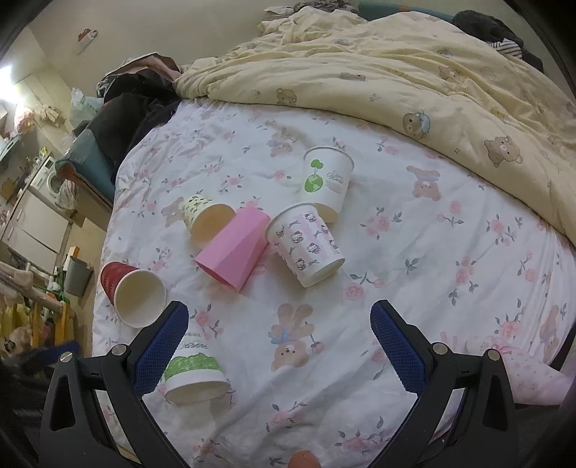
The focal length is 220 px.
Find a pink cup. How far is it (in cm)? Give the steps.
Pixel: (230, 255)
Edges: (219, 232), (258, 258)
Span in the image = sqrt((258 - 219)**2 + (258 - 232)**2) = 47 px
Physical span ~ 5.6 cm
Distance = focal length * physical span / span in the image = 220 * 5.6 / 47 = 26.2 cm
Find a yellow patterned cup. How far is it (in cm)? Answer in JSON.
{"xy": [205, 216], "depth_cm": 27.4}
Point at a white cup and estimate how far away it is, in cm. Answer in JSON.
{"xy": [328, 168], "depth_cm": 25.4}
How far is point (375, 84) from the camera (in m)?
0.307
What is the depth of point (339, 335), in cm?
20.9
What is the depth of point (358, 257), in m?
0.247
